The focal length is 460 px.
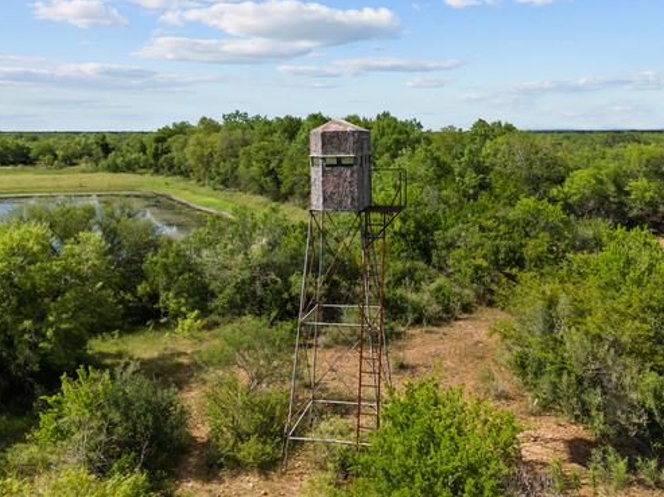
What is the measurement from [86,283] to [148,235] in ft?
32.0

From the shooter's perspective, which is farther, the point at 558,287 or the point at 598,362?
the point at 558,287

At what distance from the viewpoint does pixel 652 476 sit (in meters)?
11.6

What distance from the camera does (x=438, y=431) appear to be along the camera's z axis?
9.05 m

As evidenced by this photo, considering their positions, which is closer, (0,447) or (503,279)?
(0,447)

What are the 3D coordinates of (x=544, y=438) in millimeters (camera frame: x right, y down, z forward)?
(6080, 5395, 13530)

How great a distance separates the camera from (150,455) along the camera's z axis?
13.3 metres

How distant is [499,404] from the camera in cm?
1538

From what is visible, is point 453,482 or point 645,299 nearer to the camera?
point 453,482

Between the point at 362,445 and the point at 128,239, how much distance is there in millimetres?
19966

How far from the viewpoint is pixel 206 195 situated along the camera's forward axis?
7232cm

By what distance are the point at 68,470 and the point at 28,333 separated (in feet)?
28.1

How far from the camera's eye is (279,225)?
86.4 feet

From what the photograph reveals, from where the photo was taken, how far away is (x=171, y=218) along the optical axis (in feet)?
192

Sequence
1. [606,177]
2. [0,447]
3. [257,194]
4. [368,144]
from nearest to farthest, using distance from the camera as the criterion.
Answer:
1. [368,144]
2. [0,447]
3. [606,177]
4. [257,194]

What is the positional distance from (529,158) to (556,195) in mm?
4288

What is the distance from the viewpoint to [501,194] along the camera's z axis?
33.1 m

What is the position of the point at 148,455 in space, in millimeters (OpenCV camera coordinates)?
(-5080, 5717, 13270)

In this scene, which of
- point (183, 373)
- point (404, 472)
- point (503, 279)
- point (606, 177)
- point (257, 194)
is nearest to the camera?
point (404, 472)

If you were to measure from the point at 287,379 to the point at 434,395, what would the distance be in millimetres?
6868

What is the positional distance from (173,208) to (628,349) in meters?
62.4

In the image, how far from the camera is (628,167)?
41791 millimetres

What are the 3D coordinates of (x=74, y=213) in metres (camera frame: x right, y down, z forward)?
(-14.78, -2.06, 26.68)
